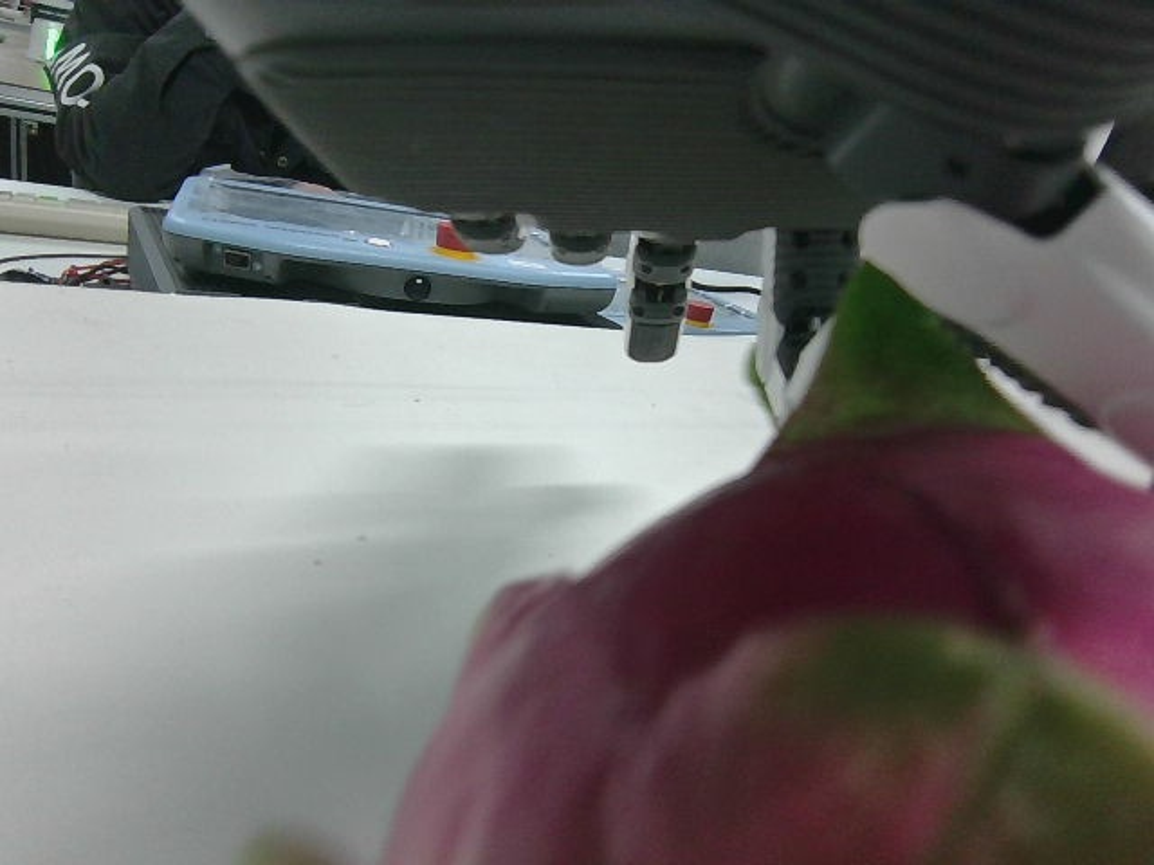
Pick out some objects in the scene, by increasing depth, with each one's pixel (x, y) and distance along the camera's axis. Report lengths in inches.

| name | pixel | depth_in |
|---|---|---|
| blue electronic device | [271, 233] | 19.7 |
| white keyboard | [44, 211] | 28.6 |

